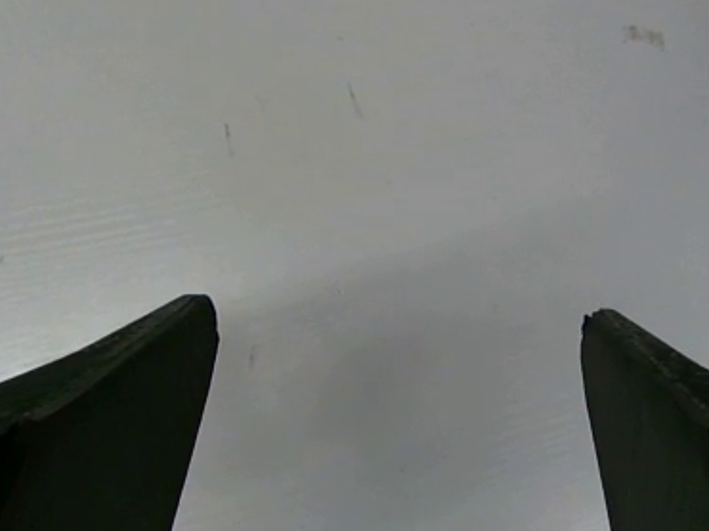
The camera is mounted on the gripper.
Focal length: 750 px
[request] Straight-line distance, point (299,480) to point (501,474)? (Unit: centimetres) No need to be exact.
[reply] 10
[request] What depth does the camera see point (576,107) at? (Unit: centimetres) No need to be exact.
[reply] 40
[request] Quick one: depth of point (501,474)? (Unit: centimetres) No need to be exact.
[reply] 36
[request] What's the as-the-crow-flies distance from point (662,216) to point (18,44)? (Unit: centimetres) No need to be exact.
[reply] 33
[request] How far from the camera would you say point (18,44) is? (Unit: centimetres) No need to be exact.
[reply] 35
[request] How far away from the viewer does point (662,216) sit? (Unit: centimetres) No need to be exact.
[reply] 40
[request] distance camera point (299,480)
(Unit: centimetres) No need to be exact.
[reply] 35
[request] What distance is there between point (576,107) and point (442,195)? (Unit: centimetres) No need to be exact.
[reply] 9
